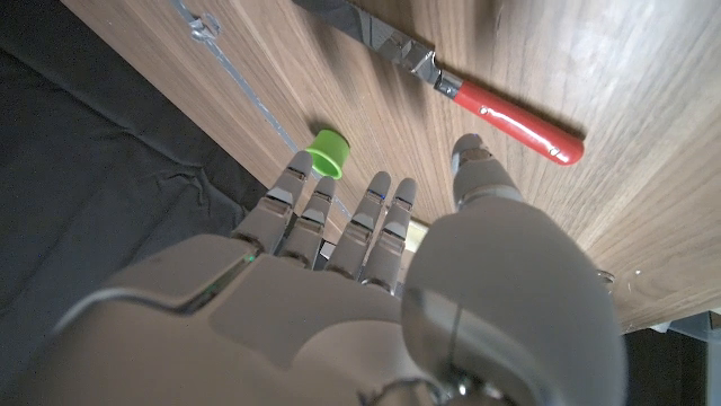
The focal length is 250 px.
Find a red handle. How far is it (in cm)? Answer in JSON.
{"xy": [534, 131], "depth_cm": 16.2}
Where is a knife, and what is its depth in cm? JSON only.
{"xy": [399, 49], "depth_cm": 16.6}
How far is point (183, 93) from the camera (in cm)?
39.0
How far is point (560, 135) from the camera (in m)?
0.160
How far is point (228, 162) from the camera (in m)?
0.562
